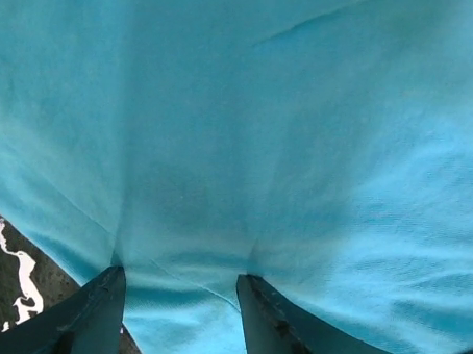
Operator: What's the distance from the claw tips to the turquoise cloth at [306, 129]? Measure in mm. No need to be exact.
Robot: roughly 68 mm
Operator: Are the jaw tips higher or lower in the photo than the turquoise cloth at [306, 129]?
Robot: lower
